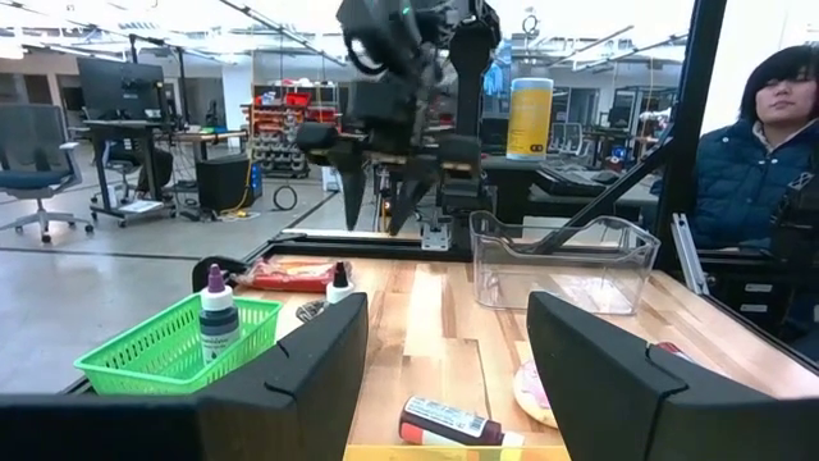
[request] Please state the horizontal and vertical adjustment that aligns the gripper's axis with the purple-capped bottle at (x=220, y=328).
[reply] 190 mm left and 158 mm down.
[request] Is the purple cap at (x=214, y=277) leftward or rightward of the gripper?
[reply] Left, I think.
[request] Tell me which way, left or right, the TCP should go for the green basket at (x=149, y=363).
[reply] Going by the photo, left.
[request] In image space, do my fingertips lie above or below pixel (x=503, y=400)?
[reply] In the shot, the fingertips are above pixel (x=503, y=400).
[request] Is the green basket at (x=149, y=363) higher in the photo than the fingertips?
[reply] No.
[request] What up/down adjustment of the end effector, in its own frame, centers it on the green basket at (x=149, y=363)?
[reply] You need 204 mm down.
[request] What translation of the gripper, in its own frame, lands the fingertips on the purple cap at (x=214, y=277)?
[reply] Using the gripper's own axes, the move from the fingertips to the purple cap at (x=214, y=277) is 196 mm left, 113 mm down and 251 mm forward.
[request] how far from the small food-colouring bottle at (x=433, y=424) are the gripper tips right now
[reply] About 246 mm.
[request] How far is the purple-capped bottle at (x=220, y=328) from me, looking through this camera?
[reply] I'd estimate 384 mm.
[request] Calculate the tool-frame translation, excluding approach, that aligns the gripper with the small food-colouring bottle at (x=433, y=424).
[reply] The gripper should go 5 mm right and 191 mm down.
